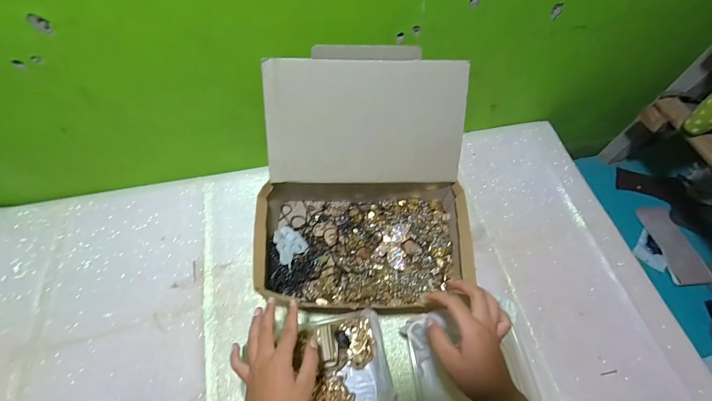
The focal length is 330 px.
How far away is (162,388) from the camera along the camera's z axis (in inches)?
19.53

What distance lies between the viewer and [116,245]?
60.7 cm

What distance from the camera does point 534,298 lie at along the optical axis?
0.576 meters

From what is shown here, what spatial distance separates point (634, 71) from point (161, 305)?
1081 millimetres

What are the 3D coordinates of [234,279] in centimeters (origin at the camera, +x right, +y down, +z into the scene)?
(-21.5, 14.0, 58.0)

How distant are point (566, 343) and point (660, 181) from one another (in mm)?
573

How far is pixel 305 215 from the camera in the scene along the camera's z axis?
0.629m

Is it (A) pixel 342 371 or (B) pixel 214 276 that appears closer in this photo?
(A) pixel 342 371

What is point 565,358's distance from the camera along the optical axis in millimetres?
527

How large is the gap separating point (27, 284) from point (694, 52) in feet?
4.160

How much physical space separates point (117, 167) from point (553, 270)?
85.2 centimetres

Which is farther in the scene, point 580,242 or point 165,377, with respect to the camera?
point 580,242

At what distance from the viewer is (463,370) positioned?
352 millimetres

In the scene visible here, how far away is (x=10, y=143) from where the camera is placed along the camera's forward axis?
0.539 m

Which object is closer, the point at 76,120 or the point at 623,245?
the point at 76,120

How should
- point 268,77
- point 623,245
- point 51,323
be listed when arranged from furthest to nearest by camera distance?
1. point 623,245
2. point 51,323
3. point 268,77

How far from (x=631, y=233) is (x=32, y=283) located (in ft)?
4.054

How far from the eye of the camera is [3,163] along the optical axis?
57.7 centimetres

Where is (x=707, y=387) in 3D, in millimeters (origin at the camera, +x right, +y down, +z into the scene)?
(525, 278, 488)

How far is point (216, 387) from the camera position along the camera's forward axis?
0.500 m

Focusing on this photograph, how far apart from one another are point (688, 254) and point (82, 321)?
47.26 inches

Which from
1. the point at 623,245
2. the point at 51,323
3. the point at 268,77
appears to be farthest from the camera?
the point at 623,245

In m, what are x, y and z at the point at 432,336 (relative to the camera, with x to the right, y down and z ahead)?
(0.091, 0.161, 0.387)
